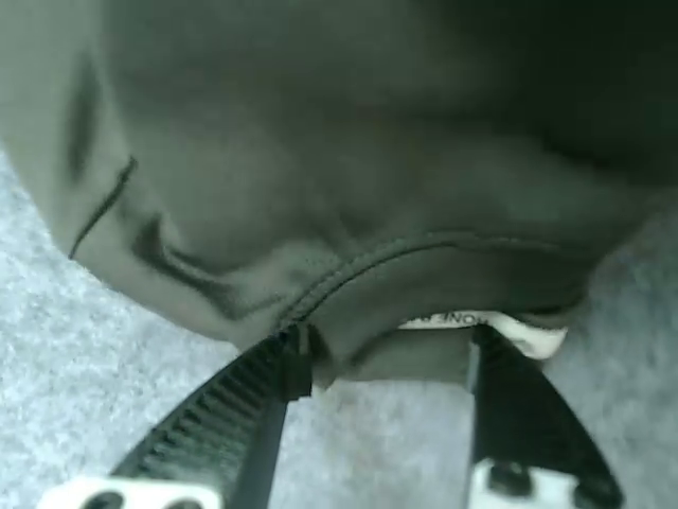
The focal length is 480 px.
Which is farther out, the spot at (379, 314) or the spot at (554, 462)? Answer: The spot at (379, 314).
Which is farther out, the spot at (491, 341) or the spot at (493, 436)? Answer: The spot at (491, 341).
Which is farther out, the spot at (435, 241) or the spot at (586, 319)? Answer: The spot at (586, 319).
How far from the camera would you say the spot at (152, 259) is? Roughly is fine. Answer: 120 millimeters.
